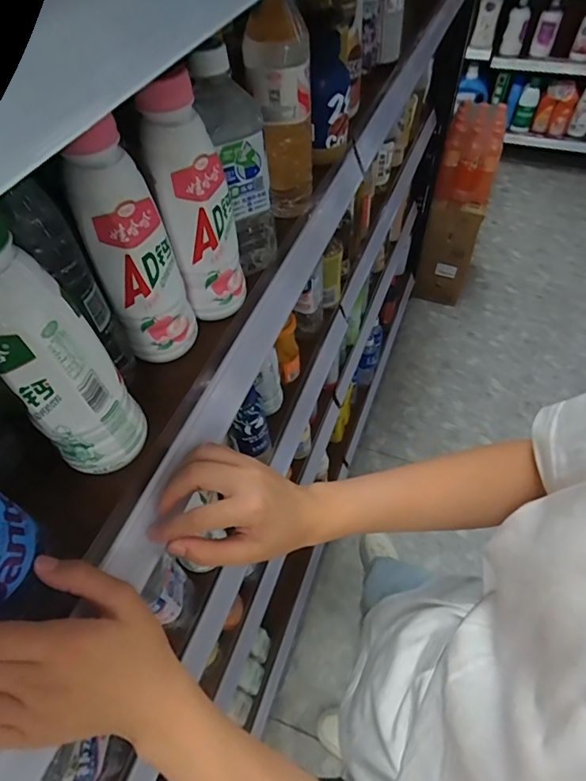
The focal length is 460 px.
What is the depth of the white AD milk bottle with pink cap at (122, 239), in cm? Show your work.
Opposite edges: (81, 135), (177, 358)
Physical span: about 18.3 cm
Span in the image = sqrt((177 - 81)^2 + (358 - 135)^2) = 243 px
Depth = focal length * physical span / span in the image = 460 * 18.3 / 243 = 34.6 cm
